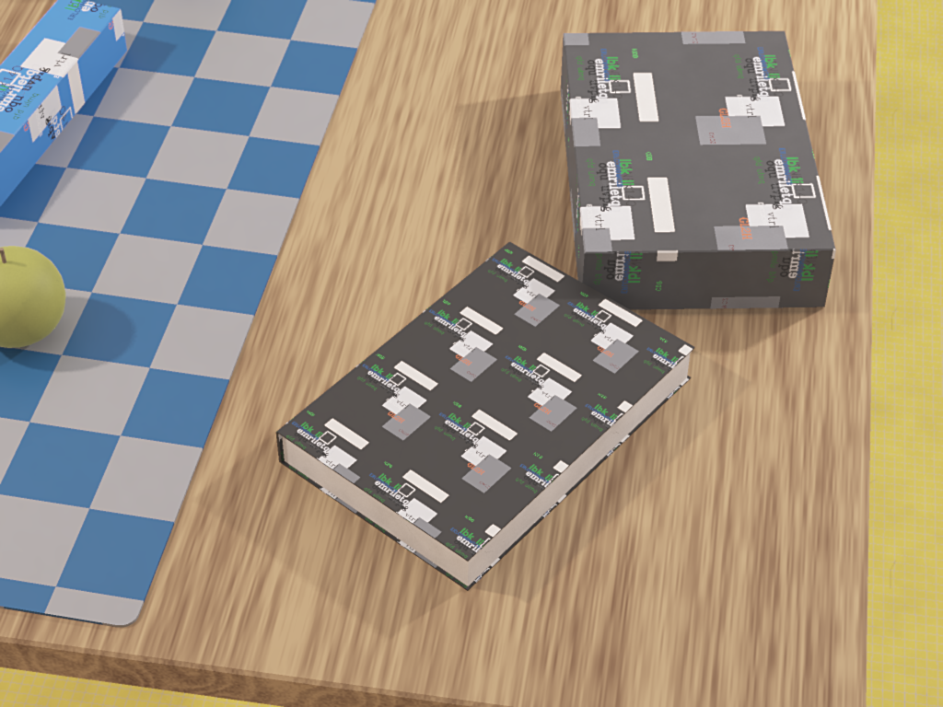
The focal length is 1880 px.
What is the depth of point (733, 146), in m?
1.167
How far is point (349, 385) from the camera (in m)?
1.056
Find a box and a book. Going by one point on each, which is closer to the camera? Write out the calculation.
Box: at (692, 171), depth ≈ 115.1 cm
Book: at (485, 411), depth ≈ 104.2 cm
Depths: 104.2 < 115.1
Closer to the camera: book
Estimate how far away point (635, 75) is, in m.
1.216
